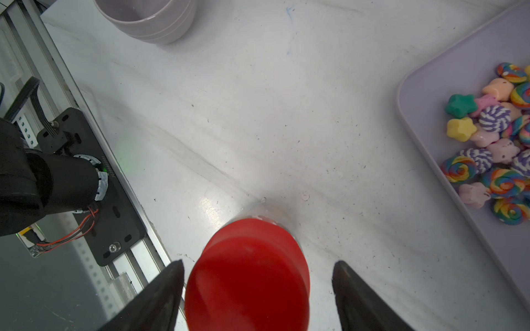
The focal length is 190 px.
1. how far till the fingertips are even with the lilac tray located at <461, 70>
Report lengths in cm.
About 16.3 centimeters
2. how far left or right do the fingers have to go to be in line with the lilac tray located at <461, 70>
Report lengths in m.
0.221 meters to the right
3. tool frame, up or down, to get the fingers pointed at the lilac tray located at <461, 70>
Up
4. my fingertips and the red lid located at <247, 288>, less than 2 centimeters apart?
Yes
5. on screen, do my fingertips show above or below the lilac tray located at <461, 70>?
Below
